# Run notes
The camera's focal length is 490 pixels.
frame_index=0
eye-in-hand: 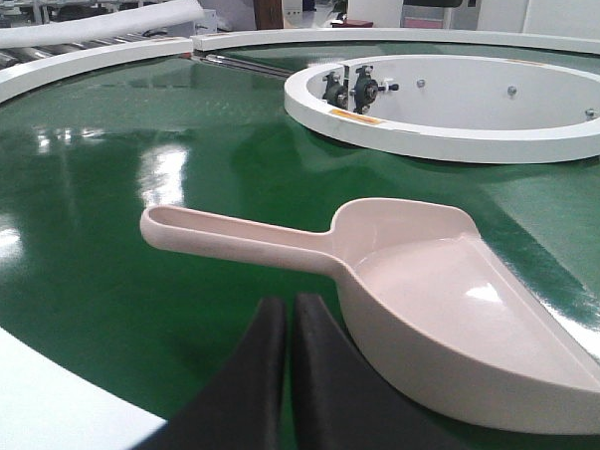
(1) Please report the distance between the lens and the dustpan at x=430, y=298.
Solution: 379 millimeters
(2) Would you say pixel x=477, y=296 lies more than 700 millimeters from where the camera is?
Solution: No
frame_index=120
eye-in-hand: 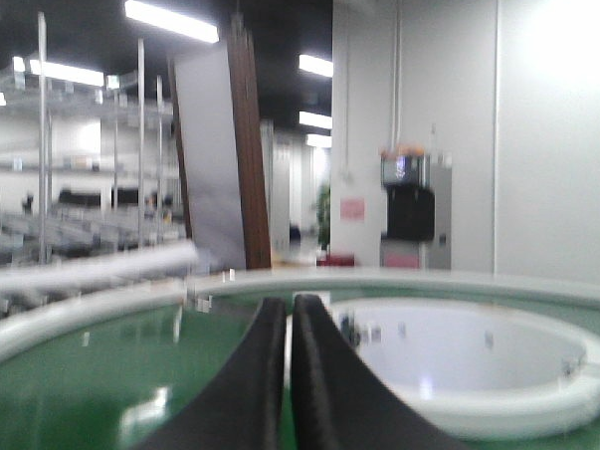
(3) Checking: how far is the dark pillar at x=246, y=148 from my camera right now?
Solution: 2025 millimeters
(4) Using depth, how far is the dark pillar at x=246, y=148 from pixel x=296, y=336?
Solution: 1968 millimeters
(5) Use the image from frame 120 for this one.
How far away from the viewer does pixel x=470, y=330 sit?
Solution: 1163 millimeters
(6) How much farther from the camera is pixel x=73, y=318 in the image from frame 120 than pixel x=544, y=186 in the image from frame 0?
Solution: 498 millimeters
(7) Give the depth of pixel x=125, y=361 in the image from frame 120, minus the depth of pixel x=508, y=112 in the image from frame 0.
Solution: -273 millimeters
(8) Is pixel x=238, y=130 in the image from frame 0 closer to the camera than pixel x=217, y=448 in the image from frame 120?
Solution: No
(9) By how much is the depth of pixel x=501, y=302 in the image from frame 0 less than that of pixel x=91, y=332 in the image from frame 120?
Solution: 611 millimeters
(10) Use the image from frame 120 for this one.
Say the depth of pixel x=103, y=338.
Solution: 945 millimeters
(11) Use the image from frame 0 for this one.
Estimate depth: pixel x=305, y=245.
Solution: 322 millimeters
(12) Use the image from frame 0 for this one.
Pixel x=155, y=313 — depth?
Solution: 360 millimeters
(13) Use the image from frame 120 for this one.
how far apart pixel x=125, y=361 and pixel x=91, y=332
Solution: 216 millimeters
